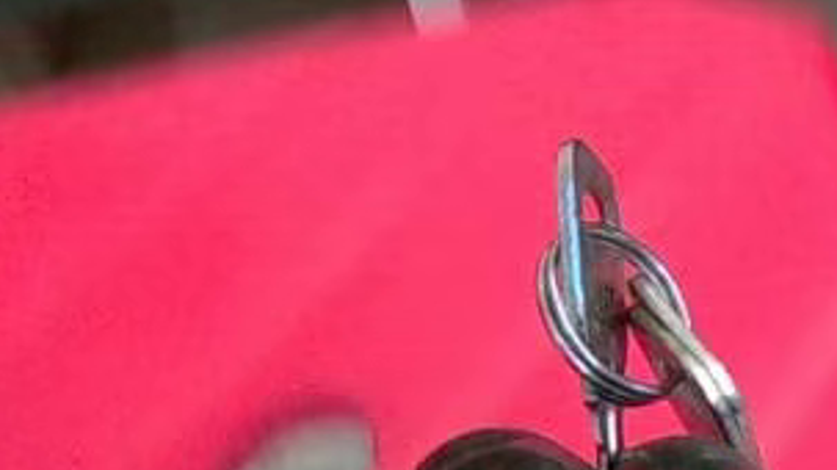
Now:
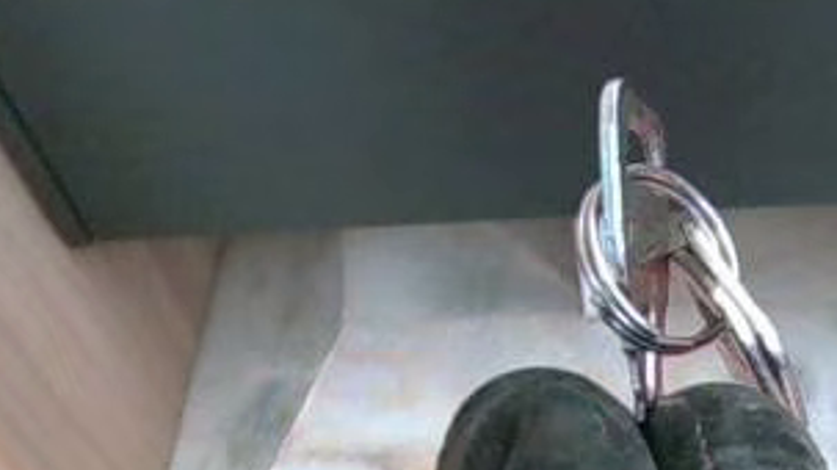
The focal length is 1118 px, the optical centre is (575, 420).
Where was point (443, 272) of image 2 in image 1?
hidden
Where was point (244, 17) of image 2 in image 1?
out of view
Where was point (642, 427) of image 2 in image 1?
on the gripper
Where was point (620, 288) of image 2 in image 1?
moved
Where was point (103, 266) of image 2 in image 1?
out of view
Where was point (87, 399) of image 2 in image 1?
out of view
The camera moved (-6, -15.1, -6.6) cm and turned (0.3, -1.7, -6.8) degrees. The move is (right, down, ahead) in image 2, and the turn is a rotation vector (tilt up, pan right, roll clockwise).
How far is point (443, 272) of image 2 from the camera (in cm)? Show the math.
In image 1: hidden, so can't triangulate
Depth by eye ≈ 98.7 cm
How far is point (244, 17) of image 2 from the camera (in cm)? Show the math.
In image 1: out of view, so can't triangulate
Depth by eye ≈ 59.6 cm
